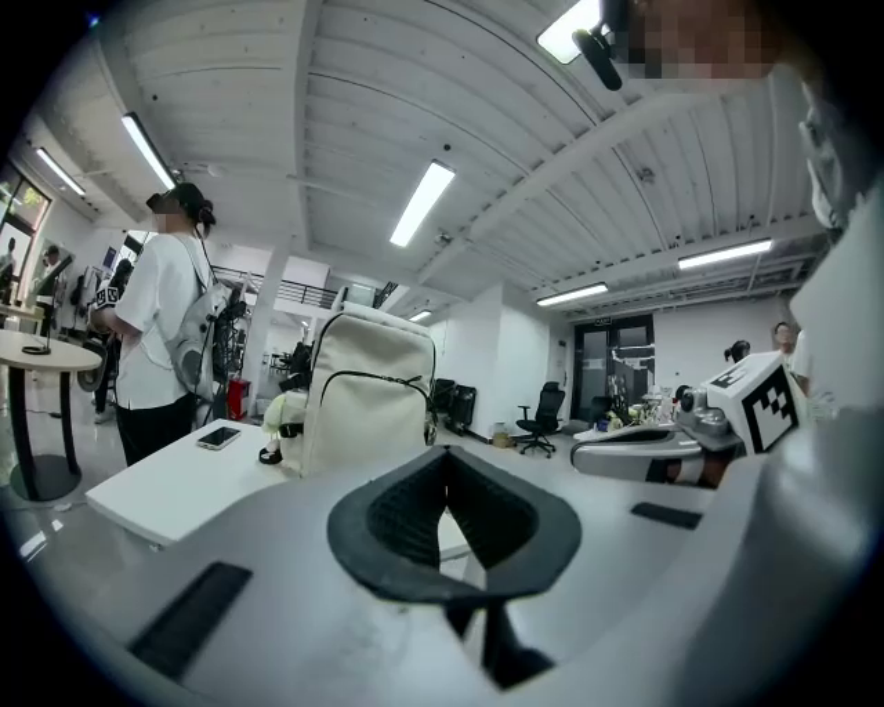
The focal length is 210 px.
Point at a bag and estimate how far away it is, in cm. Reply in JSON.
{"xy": [373, 359], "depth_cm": 48.2}
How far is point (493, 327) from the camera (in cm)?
358.7
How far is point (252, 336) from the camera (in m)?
2.466
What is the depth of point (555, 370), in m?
4.169
